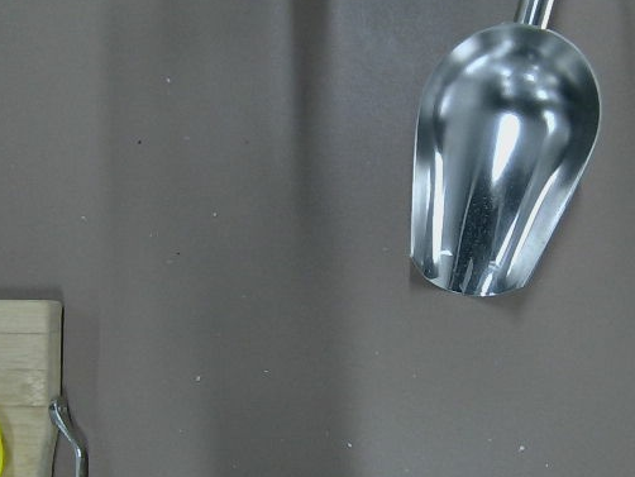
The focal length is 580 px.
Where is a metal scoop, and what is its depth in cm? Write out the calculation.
Location: (507, 125)
Edge pixels: (417, 135), (591, 151)
Size in the image = sqrt((591 - 417)**2 + (151 - 135)**2) = 175 px
Physical size ~ 9.3 cm
Depth = focal length * physical size / size in the image = 580 * 9.3 / 175 = 30.8 cm
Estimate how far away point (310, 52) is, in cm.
36.6
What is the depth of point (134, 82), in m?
0.374
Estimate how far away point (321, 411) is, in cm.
35.8
